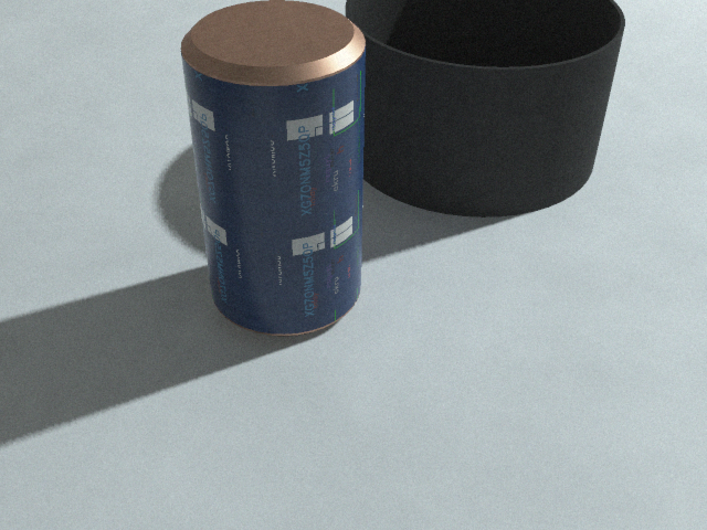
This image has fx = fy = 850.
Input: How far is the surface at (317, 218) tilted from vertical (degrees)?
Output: 0
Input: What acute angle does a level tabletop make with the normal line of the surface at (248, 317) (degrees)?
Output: 0
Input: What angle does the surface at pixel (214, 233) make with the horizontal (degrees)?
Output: 90
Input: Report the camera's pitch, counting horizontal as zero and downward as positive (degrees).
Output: 39
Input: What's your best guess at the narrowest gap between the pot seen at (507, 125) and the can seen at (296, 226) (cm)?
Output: 6
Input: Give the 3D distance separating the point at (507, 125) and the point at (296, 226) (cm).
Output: 13
